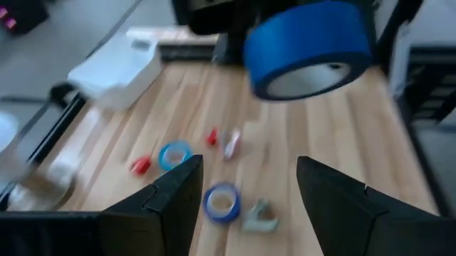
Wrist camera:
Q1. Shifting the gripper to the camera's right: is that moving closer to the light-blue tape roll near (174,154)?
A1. no

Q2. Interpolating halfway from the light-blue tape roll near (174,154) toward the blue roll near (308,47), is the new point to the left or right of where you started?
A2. right

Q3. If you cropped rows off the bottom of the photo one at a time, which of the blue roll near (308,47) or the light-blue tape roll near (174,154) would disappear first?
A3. the light-blue tape roll

